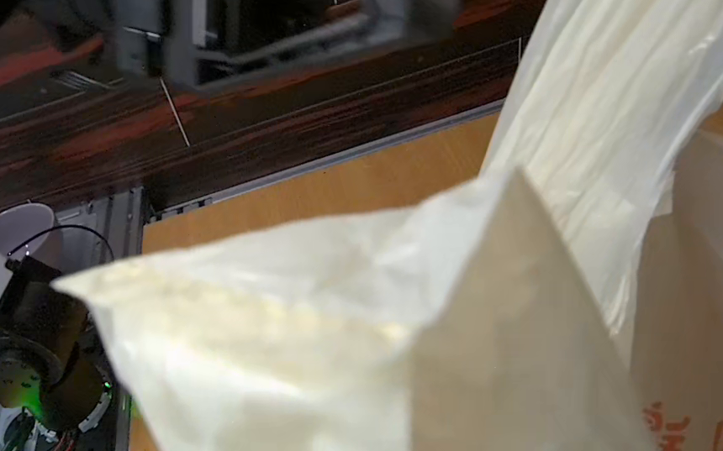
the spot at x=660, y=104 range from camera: 16.0 cm
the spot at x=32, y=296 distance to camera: 41.3 cm
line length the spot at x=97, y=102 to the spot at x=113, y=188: 12.2 cm
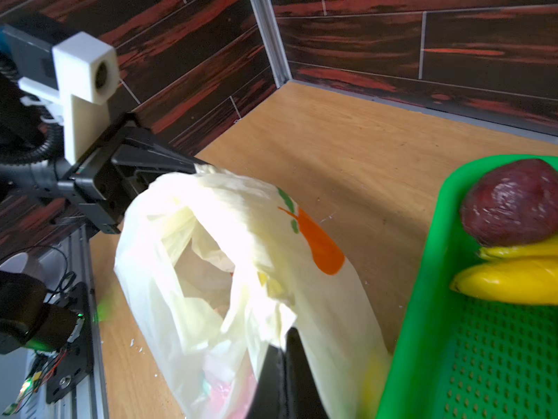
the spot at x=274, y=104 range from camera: 68.4 cm
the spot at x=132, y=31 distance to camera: 53.6 cm
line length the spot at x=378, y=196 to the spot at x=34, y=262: 72.6 cm
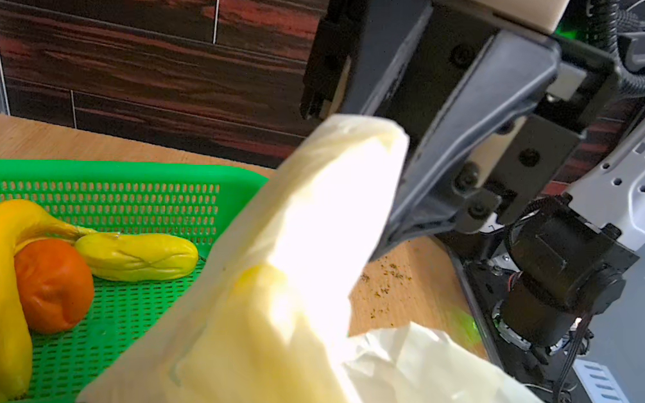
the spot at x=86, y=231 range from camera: 39.0 cm
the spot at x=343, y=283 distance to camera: 7.8 cm
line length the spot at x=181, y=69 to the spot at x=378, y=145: 61.3 cm
